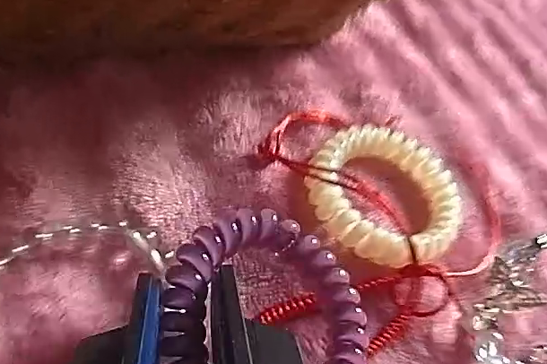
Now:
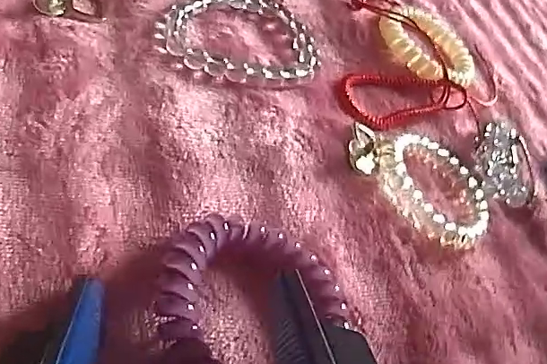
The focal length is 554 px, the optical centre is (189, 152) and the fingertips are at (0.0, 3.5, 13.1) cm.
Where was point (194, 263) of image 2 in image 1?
out of view
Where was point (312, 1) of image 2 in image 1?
[192, 177]
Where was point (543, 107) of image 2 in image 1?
out of view
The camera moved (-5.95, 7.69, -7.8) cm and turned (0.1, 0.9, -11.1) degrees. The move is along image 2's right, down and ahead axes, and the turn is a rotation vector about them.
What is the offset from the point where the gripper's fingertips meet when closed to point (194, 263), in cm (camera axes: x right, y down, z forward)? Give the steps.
Same point in image 1: out of view, so can't triangulate
Depth by eye ≈ 13.3 cm
Right of the camera = (x − centre x) × depth ÷ focal length = (194 − 189) × 13.3 ÷ 554 = 0.1 cm
Down from the camera = (y − centre y) × depth ÷ focal length = (263 − 152) × 13.3 ÷ 554 = 2.7 cm
Offset = (right, down, depth) − fingertips = (0.1, 2.7, 13.3) − (0.0, 3.5, 13.1) = (0.1, -0.8, 0.2) cm
Between the fingers? yes
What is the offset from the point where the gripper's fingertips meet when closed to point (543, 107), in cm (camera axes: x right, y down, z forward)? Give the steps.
Same point in image 1: out of view, so can't triangulate
Depth by eye ≈ 26.8 cm
Right of the camera ≈ 20.2 cm
Down from the camera ≈ -2.6 cm
Offset = (right, down, depth) − fingertips = (20.2, -2.6, 26.8) − (0.0, 3.5, 13.1) = (20.2, -6.1, 13.7) cm
Between the fingers? no
